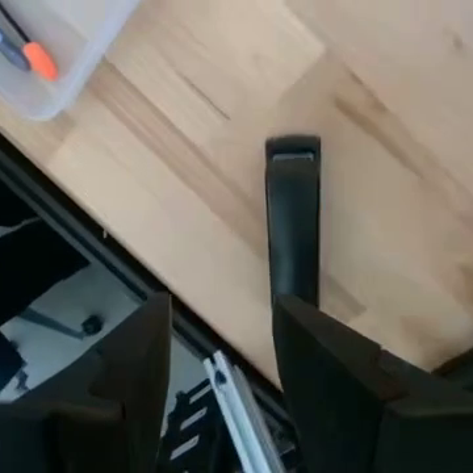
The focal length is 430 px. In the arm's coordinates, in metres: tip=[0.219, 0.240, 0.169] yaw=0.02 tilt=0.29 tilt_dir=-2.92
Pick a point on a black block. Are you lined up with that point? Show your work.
Black block: pixel (293, 237)
Spot straight below the gripper: (280, 177)
Error right in the image ≈ 0.010 m
Error up in the image ≈ -0.032 m
Image right, in the arm's axes = (cos(yaw), sin(yaw)) = (cos(0.02), sin(0.02)) = (1.000, 0.020)
Image up, in the arm's axes = (-sin(yaw), cos(yaw)) = (-0.020, 1.000)
Move = error right * image right + error up * image up = 0.010 * (1.000, 0.020) + (-0.032) * (-0.020, 1.000) = (0.011, -0.032) m
Goal = tip + move = (0.219, 0.240) + (0.011, -0.032) = (0.230, 0.208) m
Distance to move = sqrt(0.011^2 + (-0.032)^2) = 0.034 m
Lined up (within 0.02 m)? 0.034 >= 0.02, so no
